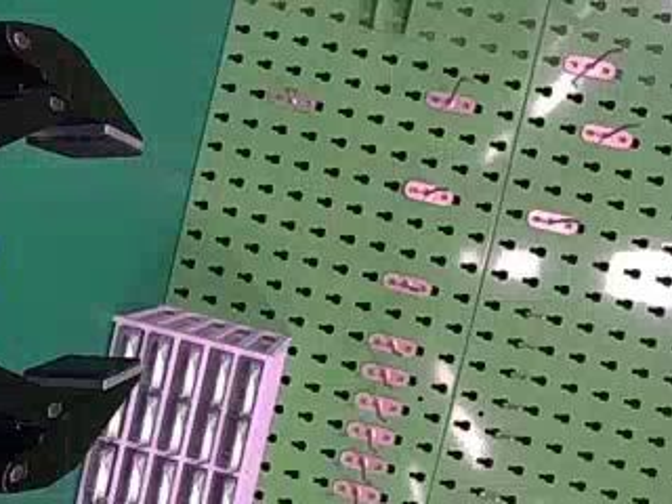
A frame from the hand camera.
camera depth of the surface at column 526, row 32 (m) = 0.71
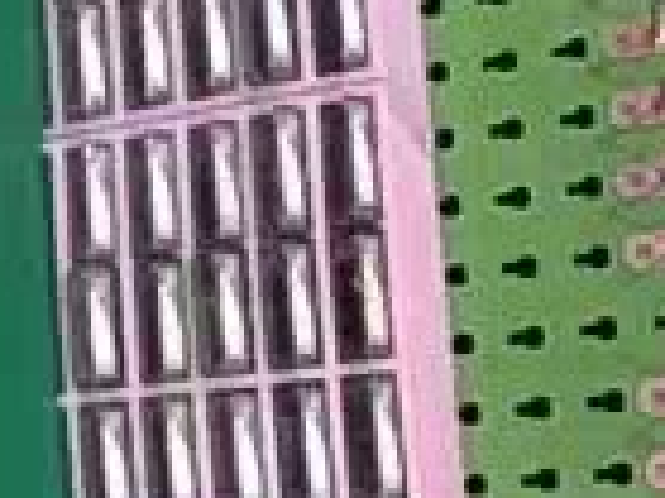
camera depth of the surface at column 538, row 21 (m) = 0.76
